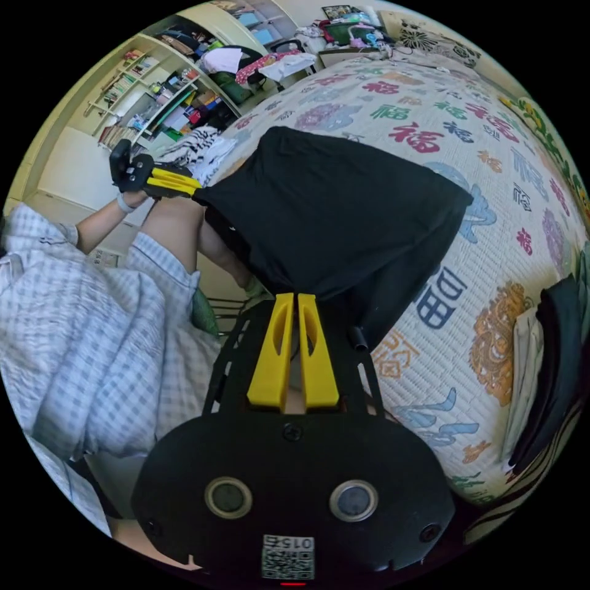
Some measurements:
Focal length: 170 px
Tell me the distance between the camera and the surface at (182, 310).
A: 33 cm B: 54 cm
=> A
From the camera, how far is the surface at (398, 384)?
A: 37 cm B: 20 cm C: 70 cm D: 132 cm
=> B
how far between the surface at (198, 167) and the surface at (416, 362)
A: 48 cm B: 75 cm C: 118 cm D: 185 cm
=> B
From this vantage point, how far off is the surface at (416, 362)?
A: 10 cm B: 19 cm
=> B
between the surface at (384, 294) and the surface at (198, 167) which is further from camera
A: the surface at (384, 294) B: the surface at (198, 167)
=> B
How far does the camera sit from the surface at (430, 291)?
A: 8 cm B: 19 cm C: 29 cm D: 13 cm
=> B
